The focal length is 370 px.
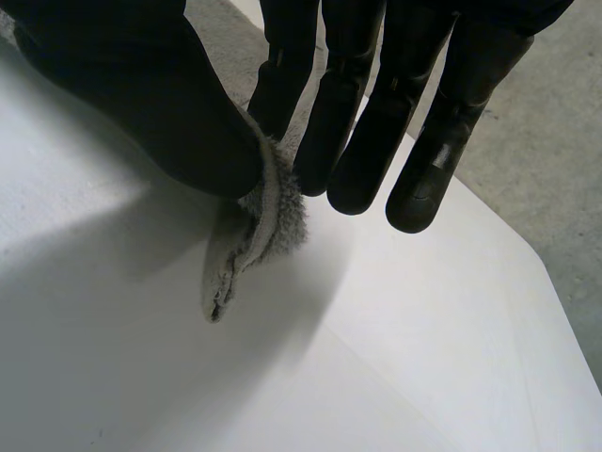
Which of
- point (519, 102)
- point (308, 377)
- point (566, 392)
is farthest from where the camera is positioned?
point (519, 102)

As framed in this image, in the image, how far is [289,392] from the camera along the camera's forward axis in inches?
5.57

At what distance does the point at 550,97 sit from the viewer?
0.561 metres

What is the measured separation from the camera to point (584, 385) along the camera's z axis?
352 millimetres

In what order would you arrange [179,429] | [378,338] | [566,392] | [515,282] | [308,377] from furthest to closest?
[515,282] → [566,392] → [378,338] → [308,377] → [179,429]

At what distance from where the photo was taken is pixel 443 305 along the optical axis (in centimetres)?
26.9

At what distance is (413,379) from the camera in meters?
0.191

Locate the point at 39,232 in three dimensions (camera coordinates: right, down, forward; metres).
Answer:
(-0.086, 0.003, 0.123)

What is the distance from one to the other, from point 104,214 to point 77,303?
3.8 cm

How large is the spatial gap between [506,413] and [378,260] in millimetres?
120

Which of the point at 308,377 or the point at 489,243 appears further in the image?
the point at 489,243

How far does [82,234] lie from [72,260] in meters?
0.011

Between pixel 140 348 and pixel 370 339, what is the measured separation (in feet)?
0.379

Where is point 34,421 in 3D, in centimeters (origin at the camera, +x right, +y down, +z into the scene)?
(-6.6, 5.0, 9.2)

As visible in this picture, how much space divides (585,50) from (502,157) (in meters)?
0.179

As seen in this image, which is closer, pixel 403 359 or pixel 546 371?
pixel 403 359

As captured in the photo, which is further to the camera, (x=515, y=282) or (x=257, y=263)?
(x=515, y=282)

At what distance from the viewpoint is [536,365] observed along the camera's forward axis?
30.3 centimetres

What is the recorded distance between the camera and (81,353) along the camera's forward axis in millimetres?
108

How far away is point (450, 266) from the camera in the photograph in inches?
12.96

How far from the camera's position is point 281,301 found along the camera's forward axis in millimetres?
171

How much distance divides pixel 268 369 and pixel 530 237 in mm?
654

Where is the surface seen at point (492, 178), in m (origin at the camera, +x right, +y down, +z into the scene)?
(0.335, -0.076, 0.633)
